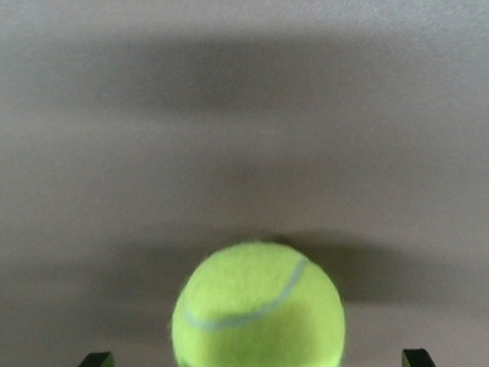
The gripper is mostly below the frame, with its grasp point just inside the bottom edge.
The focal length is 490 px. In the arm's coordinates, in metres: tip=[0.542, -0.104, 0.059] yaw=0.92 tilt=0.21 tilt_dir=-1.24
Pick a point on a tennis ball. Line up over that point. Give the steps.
Tennis ball: pixel (258, 313)
Where the gripper would land: (261, 354)
Error right in the image ≈ -0.002 m
Error up in the image ≈ 0.011 m
Image right, in the arm's axes = (cos(yaw), sin(yaw)) = (cos(0.92), sin(0.92)) = (0.606, 0.796)
Image up, in the arm's axes = (-sin(yaw), cos(yaw)) = (-0.796, 0.606)
Move = error right × image right + error up × image up = -0.002 × (0.606, 0.796) + 0.011 × (-0.796, 0.606) = (-0.010, 0.005) m
Goal = tip + move = (0.542, -0.104) + (-0.010, 0.005) = (0.532, -0.099) m
Length of the move = √((-0.010)² + 0.005²) = 0.011 m
Already lined up (within 0.02 m)? 0.011 < 0.02, so yes
